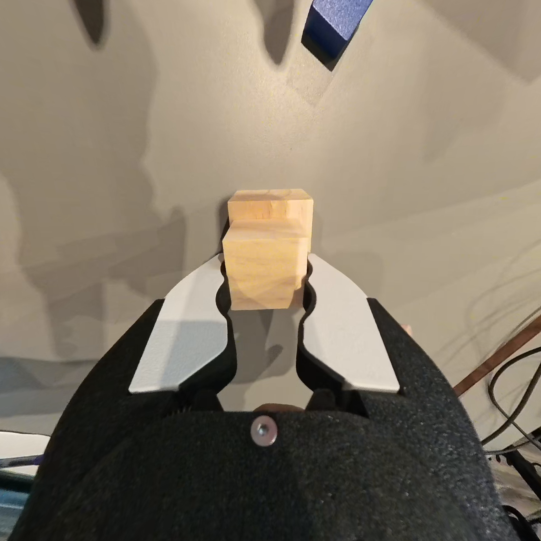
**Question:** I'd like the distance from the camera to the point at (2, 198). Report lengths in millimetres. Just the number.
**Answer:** 176

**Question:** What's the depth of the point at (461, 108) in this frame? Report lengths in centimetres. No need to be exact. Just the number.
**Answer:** 16

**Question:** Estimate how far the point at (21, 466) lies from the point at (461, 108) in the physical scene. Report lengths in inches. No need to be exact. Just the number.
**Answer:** 26

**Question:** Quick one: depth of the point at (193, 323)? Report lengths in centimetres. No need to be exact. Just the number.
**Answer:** 8

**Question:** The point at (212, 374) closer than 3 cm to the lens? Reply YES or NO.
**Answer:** NO.

